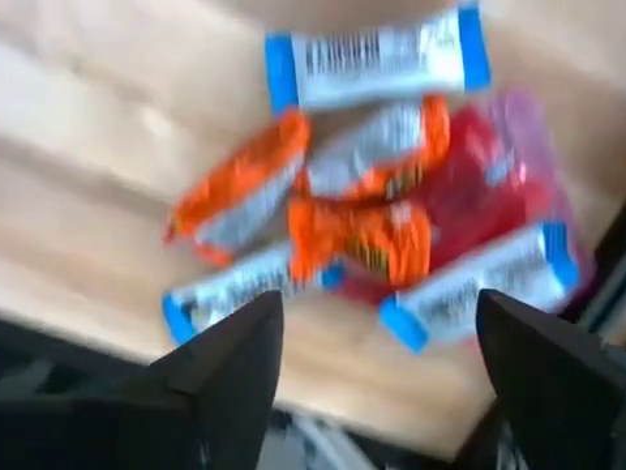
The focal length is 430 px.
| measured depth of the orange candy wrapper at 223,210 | 18.7 cm |
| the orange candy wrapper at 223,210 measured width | 3.1 cm |
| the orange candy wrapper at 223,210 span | 7.6 cm |
